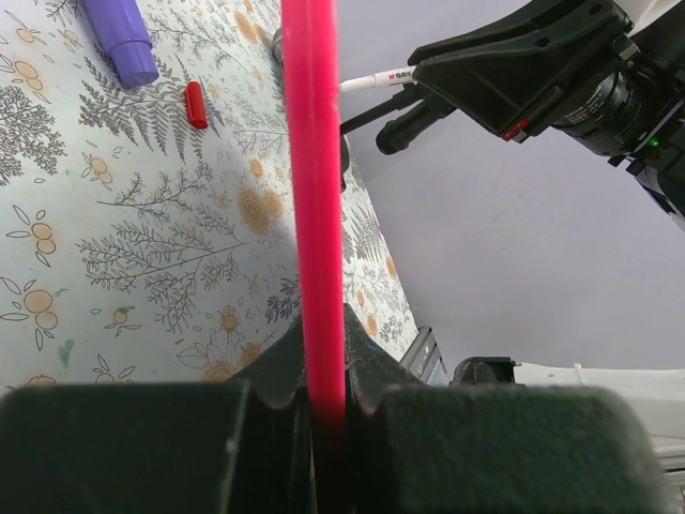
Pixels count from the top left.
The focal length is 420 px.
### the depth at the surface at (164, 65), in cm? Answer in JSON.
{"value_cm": 33.9}

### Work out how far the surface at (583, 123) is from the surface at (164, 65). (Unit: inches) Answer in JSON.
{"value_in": 13.1}

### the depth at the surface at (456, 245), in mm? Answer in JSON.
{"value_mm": 729}

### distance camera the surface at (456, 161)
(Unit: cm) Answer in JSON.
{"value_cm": 71.2}

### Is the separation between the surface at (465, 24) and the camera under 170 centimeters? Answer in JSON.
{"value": true}

